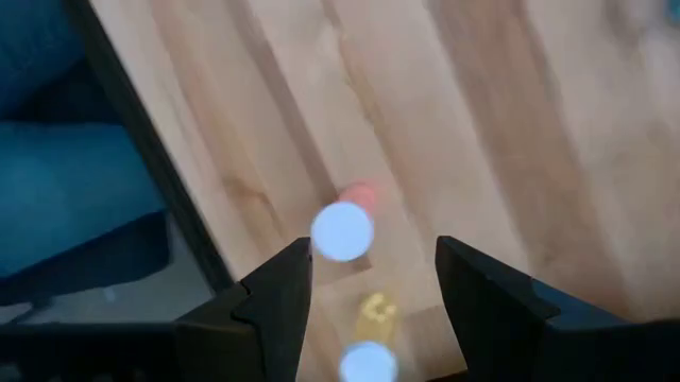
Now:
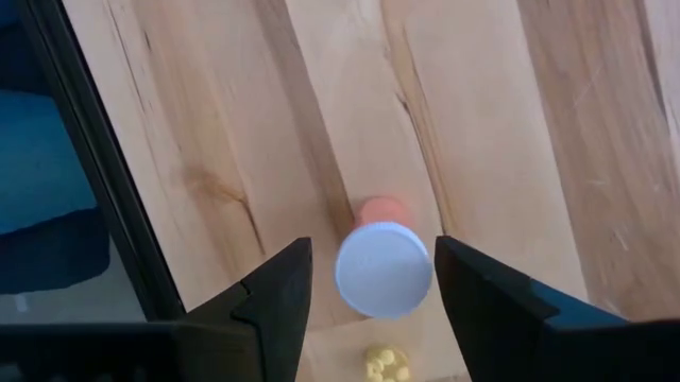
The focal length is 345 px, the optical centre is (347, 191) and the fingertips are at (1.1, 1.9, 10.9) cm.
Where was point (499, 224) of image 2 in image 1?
[445, 195]
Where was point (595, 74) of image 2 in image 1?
[503, 79]
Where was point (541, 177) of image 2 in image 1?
[471, 158]
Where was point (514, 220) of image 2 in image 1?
[455, 191]
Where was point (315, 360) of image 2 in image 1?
[326, 306]
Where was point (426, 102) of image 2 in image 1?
[381, 113]
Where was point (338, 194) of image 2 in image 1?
[328, 185]
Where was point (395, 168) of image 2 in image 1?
[365, 162]
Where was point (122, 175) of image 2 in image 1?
[180, 183]
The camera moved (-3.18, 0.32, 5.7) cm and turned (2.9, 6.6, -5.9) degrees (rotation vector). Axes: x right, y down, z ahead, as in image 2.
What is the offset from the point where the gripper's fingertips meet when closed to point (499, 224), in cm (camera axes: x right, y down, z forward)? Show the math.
Match in image 1: (445, 195)
Lens distortion: small
Corrected for the turn = (445, 195) rotated by (-2.9, -6.6, 5.9) degrees = (402, 220)
Disparity in x = 402 − 499 = -97 px
Pixels from centre = 402 − 347 = 55 px
Depth = (focal length × move right − pixels from centre × move ahead) ÷ disparity = (345 × (-3.18) − 55 × 5.7) ÷ (-97) = (-1097.1 − 313.5) ÷ (-97) = -1410.6 ÷ (-97) = 14.5 cm
Right of the camera = (x − centre x) × depth ÷ focal length = (499 − 347) × 14.5 ÷ 345 = 6.4 cm
Down from the camera = (y − centre y) × depth ÷ focal length = (224 − 191) × 14.5 ÷ 345 = 1.4 cm
From the fingertips = (right, down, depth) − fingertips = (6.4, 1.4, 14.5) − (1.1, 1.9, 10.9) = (5.3, -0.5, 3.6) cm
Would the fingertips close on that exact spot? no
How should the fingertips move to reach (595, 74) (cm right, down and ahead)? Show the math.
Match in image 1: (503, 79)
Lens distortion: small
Corrected for the turn = (503, 79) rotated by (-2.9, -6.6, 5.9) degrees = (465, 116)
Disparity in x = 465 − 595 = -130 px
Pixels from centre = 465 − 347 = 118 px
Depth = (focal length × move right − pixels from centre × move ahead) ÷ disparity = (345 × (-3.18) − 118 × 5.7) ÷ (-130) = (-1097.1 − 672.6) ÷ (-130) = -1769.7 ÷ (-130) = 13.6 cm
Right of the camera ≈ 9.9 cm
Down from the camera ≈ -4.7 cm
From the fingertips = (right, down, depth) − fingertips = (9.9, -4.7, 13.6) − (1.1, 1.9, 10.9) = (8.8, -6.6, 2.7) cm
Would the fingertips close on that exact spot? no
